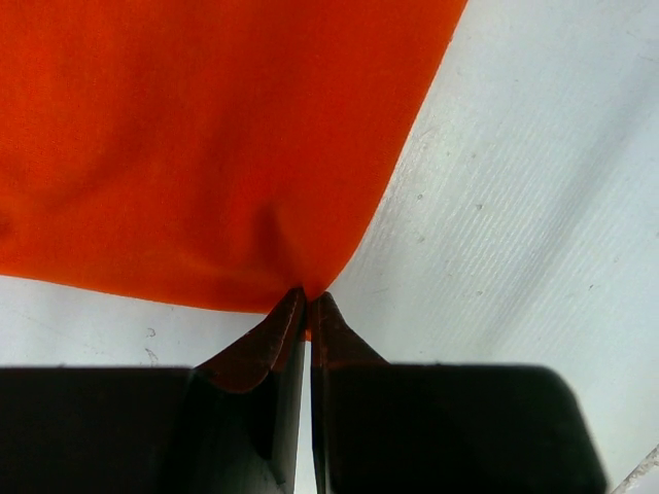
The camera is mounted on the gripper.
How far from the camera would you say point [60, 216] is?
It's about 13.5 centimetres away.
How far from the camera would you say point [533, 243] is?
It's about 16.5 centimetres away.
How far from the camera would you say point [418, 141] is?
It's about 14.0 centimetres away.
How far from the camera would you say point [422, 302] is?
It's about 16.8 centimetres away.
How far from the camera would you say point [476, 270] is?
It's about 16.6 centimetres away.
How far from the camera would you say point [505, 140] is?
It's about 14.5 centimetres away.
